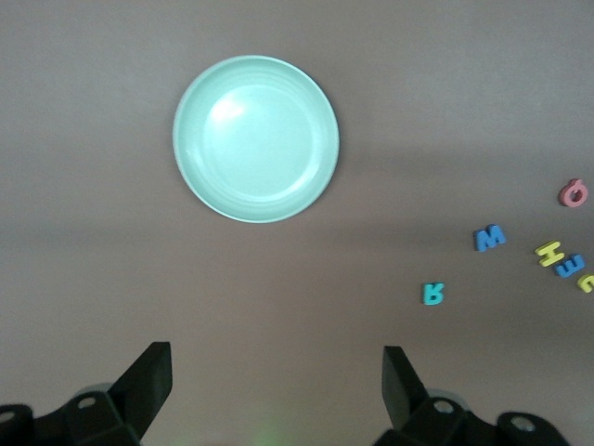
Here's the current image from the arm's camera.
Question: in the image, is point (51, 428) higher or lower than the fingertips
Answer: In the image, point (51, 428) appears lower than the fingertips.

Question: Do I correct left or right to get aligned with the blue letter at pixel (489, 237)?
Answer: Right for the blue letter at pixel (489, 237).

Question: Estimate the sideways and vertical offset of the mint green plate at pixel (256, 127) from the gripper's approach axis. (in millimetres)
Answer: You'd move 45 mm left and 162 mm up.

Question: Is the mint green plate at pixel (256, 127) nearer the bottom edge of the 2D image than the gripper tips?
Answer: No.

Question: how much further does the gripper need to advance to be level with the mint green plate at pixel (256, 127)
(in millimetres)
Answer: About 306 mm.

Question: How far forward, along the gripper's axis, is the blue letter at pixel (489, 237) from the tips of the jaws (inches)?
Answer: That'd be 13.8 in.

